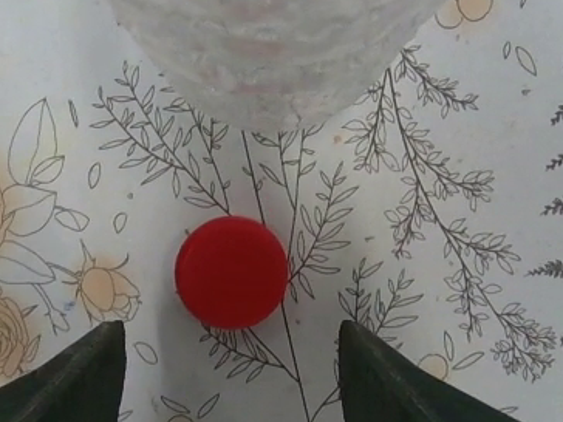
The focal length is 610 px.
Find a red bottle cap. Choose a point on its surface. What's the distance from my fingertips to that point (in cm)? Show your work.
Where the fingertips would meet: pixel (229, 337), depth ≈ 14.9 cm
Red bottle cap: pixel (229, 274), depth ≈ 16.8 cm
Forward = object depth − fingertip depth = 16.8 − 14.9 = 1.9 cm
Right of the fingertips ≈ 0.0 cm
Down from the fingertips ≈ -1.5 cm
Distance = √(forward² + right² + down²) = √(1.9² + 0.0² + (-1.5)²) = 2.4 cm
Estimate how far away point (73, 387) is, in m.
0.104
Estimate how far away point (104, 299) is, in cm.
18.1
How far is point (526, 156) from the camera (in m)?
0.172
